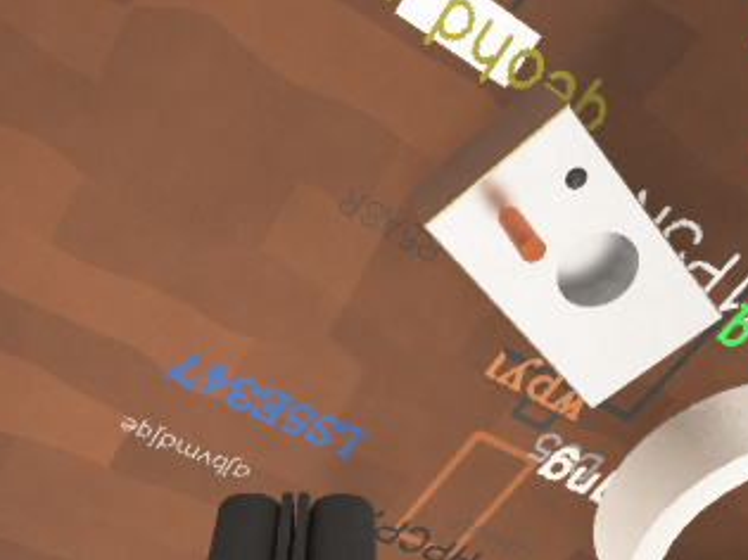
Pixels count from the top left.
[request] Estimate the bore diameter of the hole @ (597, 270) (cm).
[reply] 2
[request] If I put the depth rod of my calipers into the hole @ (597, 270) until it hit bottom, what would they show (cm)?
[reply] 1
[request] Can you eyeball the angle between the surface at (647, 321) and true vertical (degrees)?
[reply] 90
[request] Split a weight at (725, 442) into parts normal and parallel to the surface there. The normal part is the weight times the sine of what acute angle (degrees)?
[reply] 0
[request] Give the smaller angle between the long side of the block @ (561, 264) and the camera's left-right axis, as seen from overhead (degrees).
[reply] 49
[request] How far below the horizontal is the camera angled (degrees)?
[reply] 63
